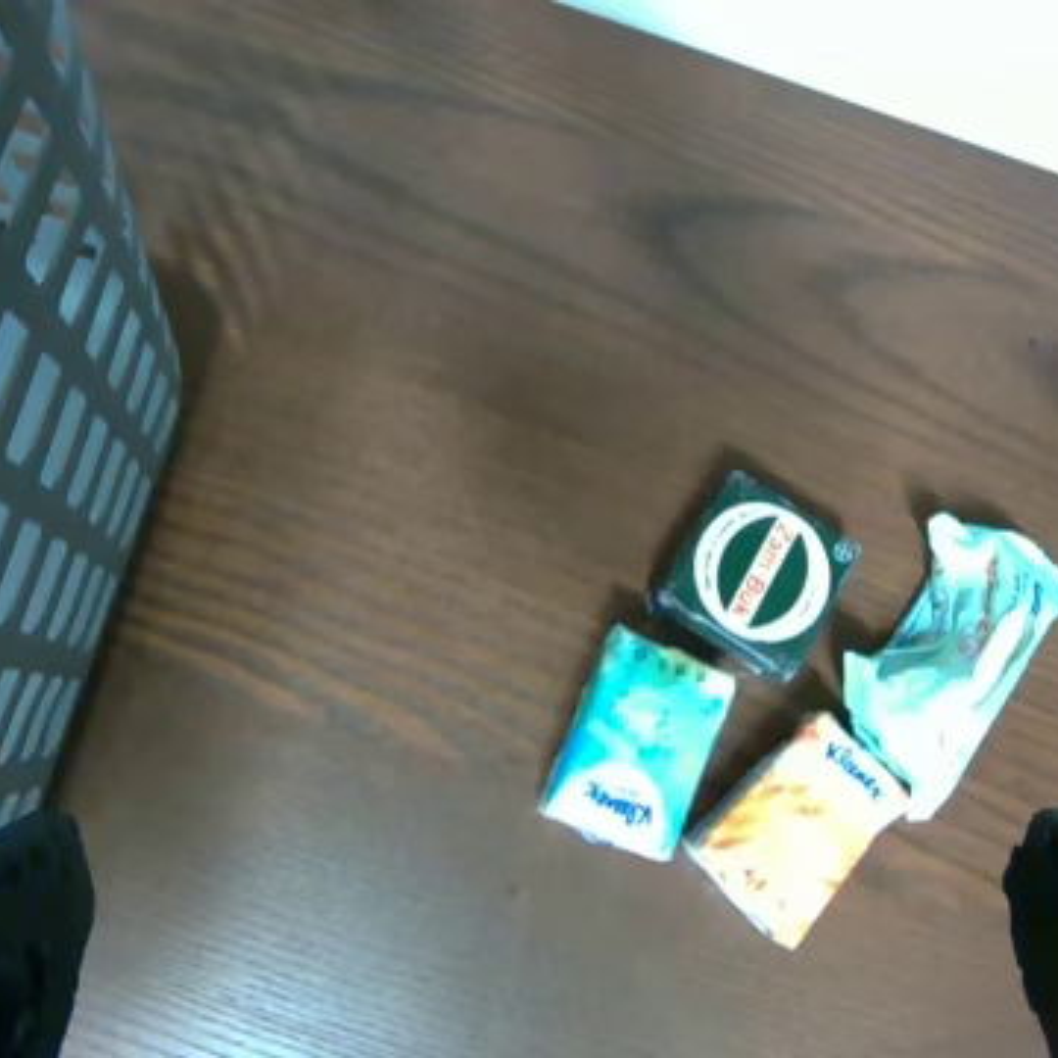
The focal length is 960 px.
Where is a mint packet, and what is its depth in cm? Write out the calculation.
Pixel: (656, 700)
Edges: (601, 840), (675, 651)
Size in pixels = sqrt((675 - 601)**2 + (840 - 651)**2) = 203 px
True size ~ 7.5 cm
Depth = focal length * true size / size in pixels = 960 * 7.5 / 203 = 35.5 cm
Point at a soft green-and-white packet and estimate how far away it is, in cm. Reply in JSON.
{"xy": [924, 692], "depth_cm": 36.3}
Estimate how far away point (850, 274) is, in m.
0.443
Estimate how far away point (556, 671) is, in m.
0.388
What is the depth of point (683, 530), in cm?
40.6
